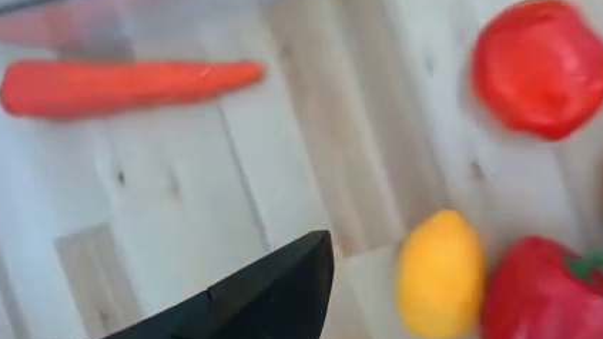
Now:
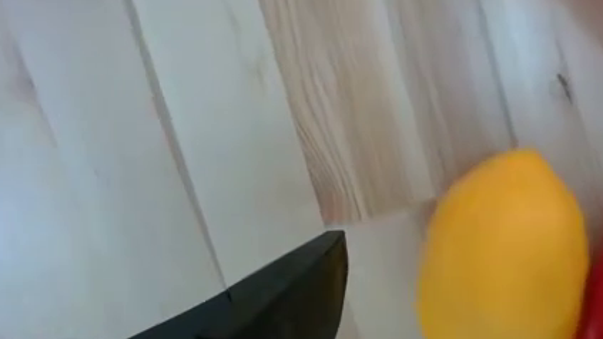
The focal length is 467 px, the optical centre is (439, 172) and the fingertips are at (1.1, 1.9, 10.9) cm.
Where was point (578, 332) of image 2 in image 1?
[482, 307]
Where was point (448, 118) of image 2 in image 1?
[409, 193]
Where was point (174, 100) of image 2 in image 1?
[255, 190]
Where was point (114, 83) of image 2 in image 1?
[222, 183]
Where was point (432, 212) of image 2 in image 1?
[401, 248]
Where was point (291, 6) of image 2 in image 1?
[318, 135]
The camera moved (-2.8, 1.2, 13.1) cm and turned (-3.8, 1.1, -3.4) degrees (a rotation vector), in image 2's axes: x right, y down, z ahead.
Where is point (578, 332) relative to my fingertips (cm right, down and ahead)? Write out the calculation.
Match in image 1: (482, 307)
Lens distortion: small
With the camera's turn undone = (482, 307) rotated by (3.8, -1.1, 3.4) degrees = (465, 276)
Shift in x = 465 - 578 = -113 px
Pixels from centre = 465 - 439 = 26 px
Depth = (focal length * move right - pixels from centre * move ahead) / shift = (467 * (-2.8) - 26 * 13.1) / (-113) = (-1307.6 - 340.6) / (-113) = -1648.2 / (-113) = 14.6 cm
Right of the camera = (x - centre x) * depth / focal length = (578 - 439) * 14.6 / 467 = 4.3 cm
Down from the camera = (y - centre y) * depth / focal length = (332 - 172) * 14.6 / 467 = 5.0 cm
From the fingertips = (right, down, depth) - fingertips = (4.3, 5.0, 14.6) - (1.1, 1.9, 10.9) = (3.2, 3.1, 3.7) cm
Would the fingertips close on that exact spot? no
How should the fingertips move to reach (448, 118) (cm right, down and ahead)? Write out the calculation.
Match in image 1: (409, 193)
Lens distortion: small
With the camera's turn undone = (409, 193) rotated by (3.8, -1.1, 3.4) degrees = (400, 160)
Shift in x = 400 - 448 = -48 px
Pixels from centre = 400 - 439 = -39 px
Depth = (focal length * move right - pixels from centre * move ahead) / shift = (467 * (-2.8) - (-39) * 13.1) / (-48) = (-1307.6 - (-510.9)) / (-48) = -796.7 / (-48) = 16.6 cm
Right of the camera = (x - centre x) * depth / focal length = (448 - 439) * 16.6 / 467 = 0.3 cm
Down from the camera = (y - centre y) * depth / focal length = (118 - 172) * 16.6 / 467 = -1.9 cm
From the fingertips = (right, down, depth) - fingertips = (0.3, -1.9, 16.6) - (1.1, 1.9, 10.9) = (-0.8, -3.8, 5.7) cm
Would the fingertips close on that exact spot? no
